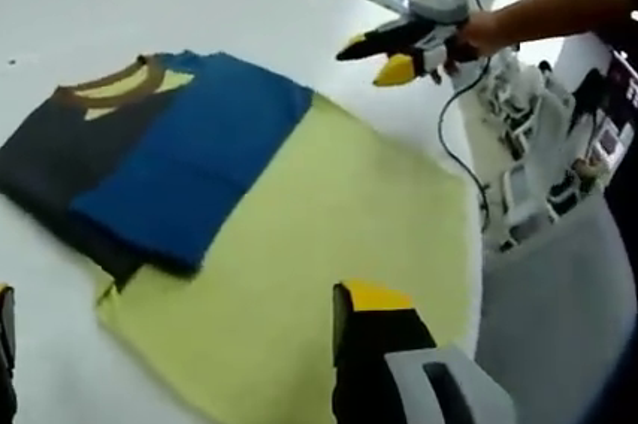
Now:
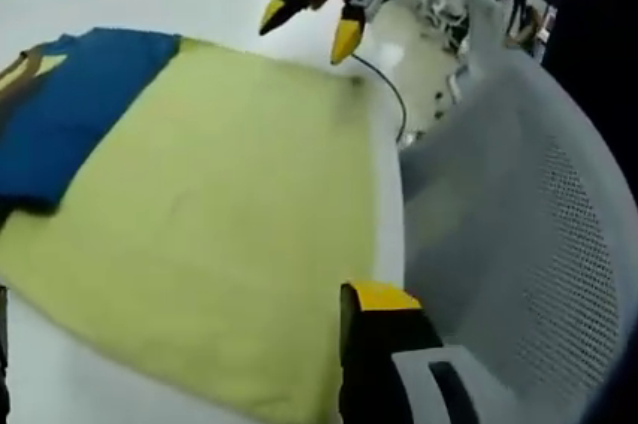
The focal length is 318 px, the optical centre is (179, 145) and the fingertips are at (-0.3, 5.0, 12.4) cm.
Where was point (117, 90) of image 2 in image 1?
[254, 137]
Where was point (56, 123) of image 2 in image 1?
[188, 160]
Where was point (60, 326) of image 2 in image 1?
[193, 411]
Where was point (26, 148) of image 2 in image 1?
[155, 185]
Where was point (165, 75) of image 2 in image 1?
[301, 132]
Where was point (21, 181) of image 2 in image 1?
[153, 229]
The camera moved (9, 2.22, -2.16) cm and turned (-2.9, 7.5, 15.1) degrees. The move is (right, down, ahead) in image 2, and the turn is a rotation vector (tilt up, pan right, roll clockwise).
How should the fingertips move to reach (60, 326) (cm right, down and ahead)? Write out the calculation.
Match in image 1: (193, 411)
Lens distortion: too large to triangulate
Depth ≈ 14.9 cm
Right of the camera ≈ -6.7 cm
Down from the camera ≈ 10.2 cm
From the fingertips = (right, down, depth) - fingertips = (-6.7, 10.2, 14.9) - (-0.3, 5.0, 12.4) = (-6.4, 5.2, 2.5) cm
Between the fingers? no
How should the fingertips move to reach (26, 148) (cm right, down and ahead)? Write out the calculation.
Match in image 1: (155, 185)
Lens distortion: too large to triangulate
Depth ≈ 24.7 cm
Right of the camera ≈ -13.0 cm
Down from the camera ≈ 0.3 cm
From the fingertips = (right, down, depth) - fingertips = (-13.0, 0.3, 24.7) - (-0.3, 5.0, 12.4) = (-12.7, -4.7, 12.3) cm
Between the fingers? no
